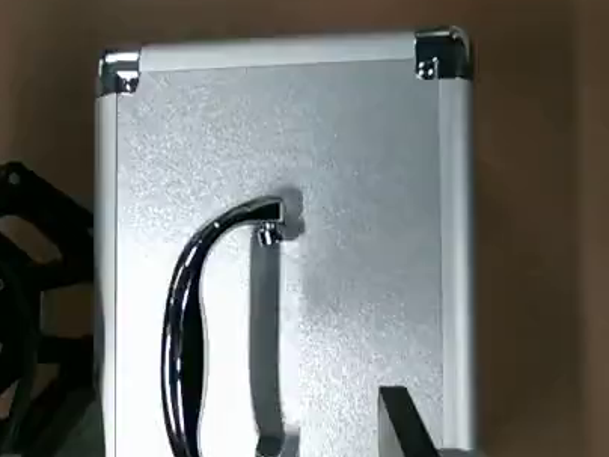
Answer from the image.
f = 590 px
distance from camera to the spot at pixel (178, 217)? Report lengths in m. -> Close to 0.234 m.
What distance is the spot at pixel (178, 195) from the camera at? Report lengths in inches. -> It's roughly 9.2 in from the lens.
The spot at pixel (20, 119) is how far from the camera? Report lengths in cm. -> 41.2 cm or so.
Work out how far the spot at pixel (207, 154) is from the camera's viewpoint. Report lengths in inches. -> I'd estimate 9.2 in.
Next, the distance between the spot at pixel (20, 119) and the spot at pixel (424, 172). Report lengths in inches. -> It's about 12.6 in.
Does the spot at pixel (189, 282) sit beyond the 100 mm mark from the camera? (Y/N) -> Y.
